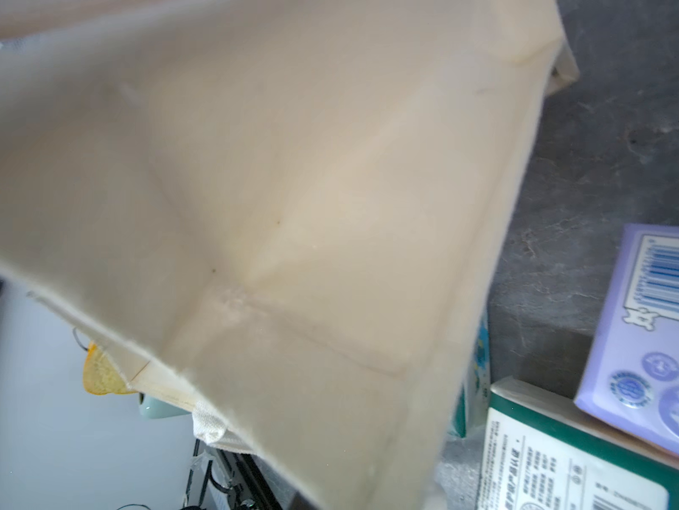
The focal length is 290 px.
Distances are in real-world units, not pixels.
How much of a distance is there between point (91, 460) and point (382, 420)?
2.574 feet

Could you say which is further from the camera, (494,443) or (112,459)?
(112,459)

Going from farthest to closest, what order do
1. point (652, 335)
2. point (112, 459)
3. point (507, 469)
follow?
point (112, 459) → point (507, 469) → point (652, 335)

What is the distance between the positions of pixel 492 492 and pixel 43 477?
768 millimetres

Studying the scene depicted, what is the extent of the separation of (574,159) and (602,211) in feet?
0.14

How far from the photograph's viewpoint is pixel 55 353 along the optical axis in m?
0.52

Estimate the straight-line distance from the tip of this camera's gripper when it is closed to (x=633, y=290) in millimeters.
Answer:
156

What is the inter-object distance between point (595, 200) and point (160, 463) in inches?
35.38

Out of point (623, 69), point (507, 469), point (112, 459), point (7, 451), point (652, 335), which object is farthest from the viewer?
point (112, 459)

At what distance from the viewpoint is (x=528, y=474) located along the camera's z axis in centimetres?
16.2

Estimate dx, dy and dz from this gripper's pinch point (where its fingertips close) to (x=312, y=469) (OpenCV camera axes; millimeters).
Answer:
(-8, -4, -29)

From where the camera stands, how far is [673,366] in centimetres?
12.8

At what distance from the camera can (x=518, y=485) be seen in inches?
6.52

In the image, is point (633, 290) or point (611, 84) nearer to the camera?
point (633, 290)

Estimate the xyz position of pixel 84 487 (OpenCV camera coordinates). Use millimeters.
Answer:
(-506, 429, 574)

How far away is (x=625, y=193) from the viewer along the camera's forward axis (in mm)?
193

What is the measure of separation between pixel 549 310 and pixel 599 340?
71 mm

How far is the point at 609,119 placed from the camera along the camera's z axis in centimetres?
20.5

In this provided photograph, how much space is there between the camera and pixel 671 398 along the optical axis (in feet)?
0.42

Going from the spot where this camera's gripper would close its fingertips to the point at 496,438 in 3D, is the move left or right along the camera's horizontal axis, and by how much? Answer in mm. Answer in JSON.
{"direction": "right", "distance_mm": 97}

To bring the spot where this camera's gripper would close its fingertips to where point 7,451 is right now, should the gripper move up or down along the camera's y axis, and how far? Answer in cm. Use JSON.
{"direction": "down", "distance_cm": 26.2}

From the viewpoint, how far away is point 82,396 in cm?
55.2

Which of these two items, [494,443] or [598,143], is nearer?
[494,443]

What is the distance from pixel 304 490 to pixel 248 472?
0.56 metres

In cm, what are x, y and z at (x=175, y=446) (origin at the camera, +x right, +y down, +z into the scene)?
(-38.8, 42.4, 68.5)

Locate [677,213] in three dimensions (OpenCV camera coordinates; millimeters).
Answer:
(210, -24, 173)

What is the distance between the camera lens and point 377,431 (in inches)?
3.07
